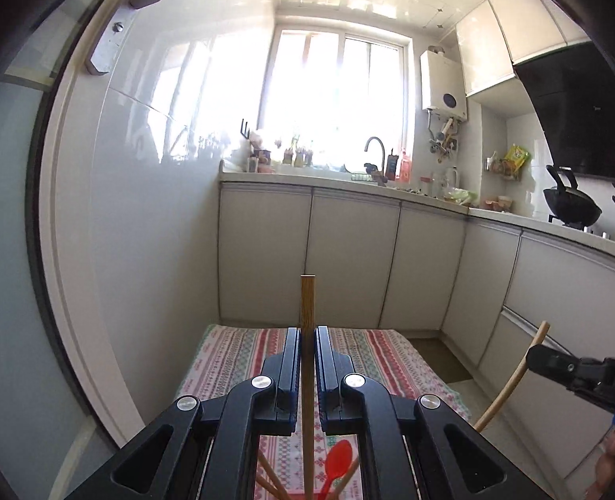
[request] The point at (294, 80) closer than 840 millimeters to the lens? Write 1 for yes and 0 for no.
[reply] 0
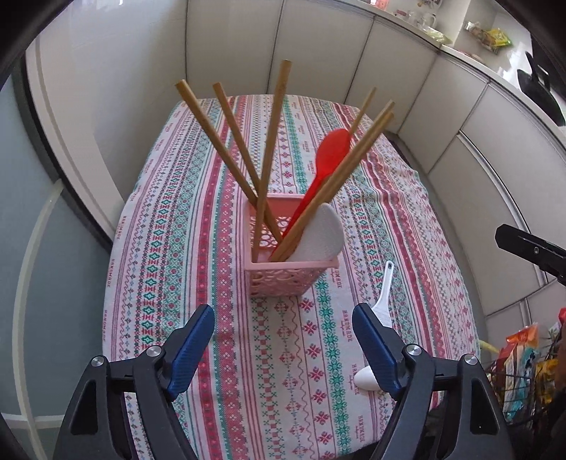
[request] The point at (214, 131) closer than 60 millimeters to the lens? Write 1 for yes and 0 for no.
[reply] 0
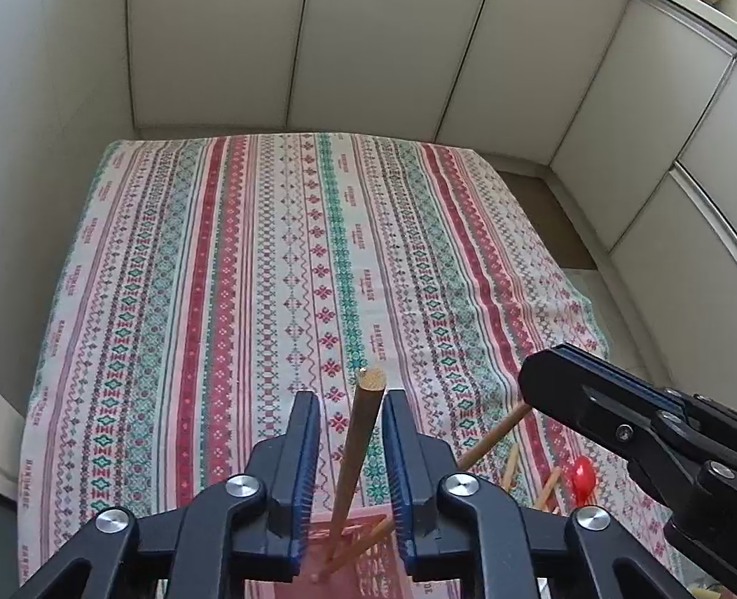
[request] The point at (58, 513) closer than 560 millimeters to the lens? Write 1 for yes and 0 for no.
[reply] 1
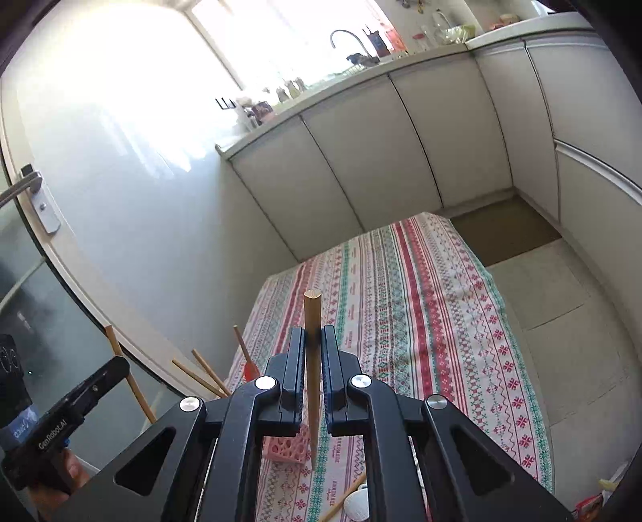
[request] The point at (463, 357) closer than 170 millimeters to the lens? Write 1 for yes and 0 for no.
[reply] 0
